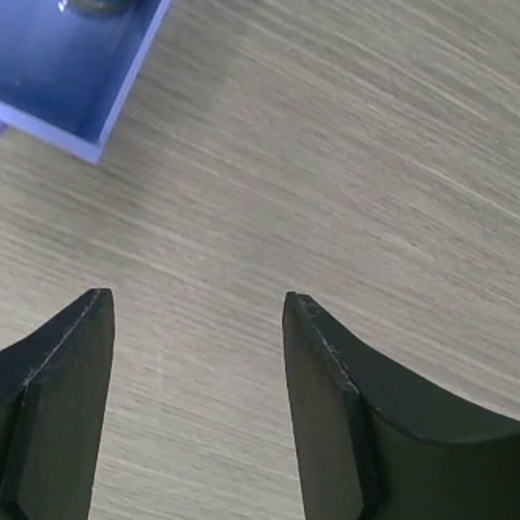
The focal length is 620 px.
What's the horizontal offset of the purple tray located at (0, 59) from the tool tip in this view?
0.074 m left, more or less.
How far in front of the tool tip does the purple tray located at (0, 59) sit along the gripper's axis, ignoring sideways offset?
0.113 m.
